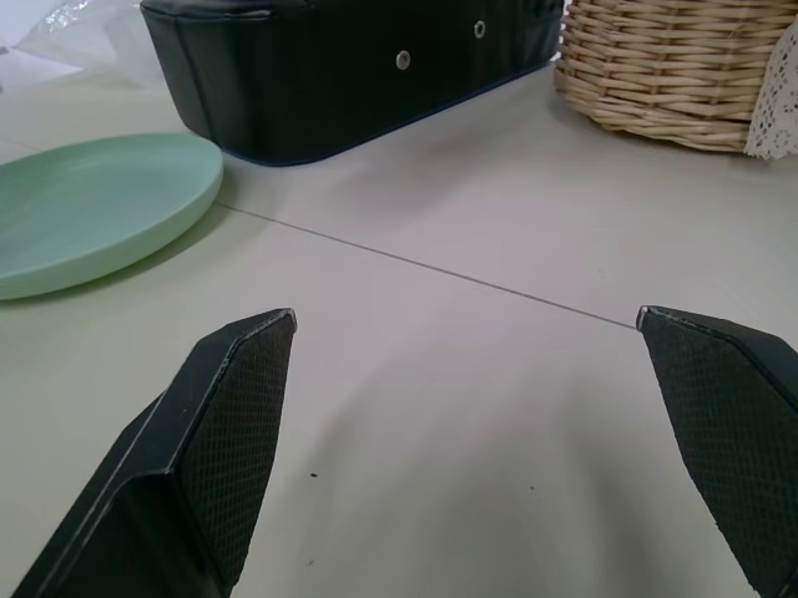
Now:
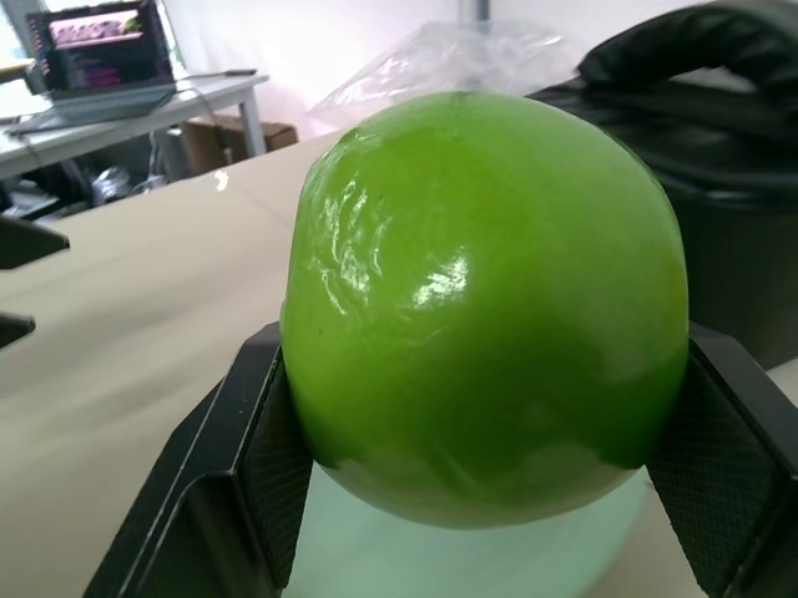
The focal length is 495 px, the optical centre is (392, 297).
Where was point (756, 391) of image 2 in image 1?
on the gripper
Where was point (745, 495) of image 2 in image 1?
on the gripper
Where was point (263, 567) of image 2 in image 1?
on the gripper
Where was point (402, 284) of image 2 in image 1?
out of view
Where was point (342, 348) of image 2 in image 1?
out of view
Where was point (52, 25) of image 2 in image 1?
out of view
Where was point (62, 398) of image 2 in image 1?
out of view
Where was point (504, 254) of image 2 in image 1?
out of view
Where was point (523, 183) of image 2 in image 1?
out of view
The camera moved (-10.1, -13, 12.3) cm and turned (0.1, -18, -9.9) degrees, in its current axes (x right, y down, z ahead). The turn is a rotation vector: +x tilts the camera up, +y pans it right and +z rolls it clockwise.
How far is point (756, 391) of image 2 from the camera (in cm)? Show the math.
Same point in image 1: it moves with the camera, so can't triangulate
Estimated depth: about 6.3 cm
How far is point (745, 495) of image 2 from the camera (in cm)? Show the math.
Same point in image 1: it moves with the camera, so can't triangulate
Estimated depth: about 6.0 cm
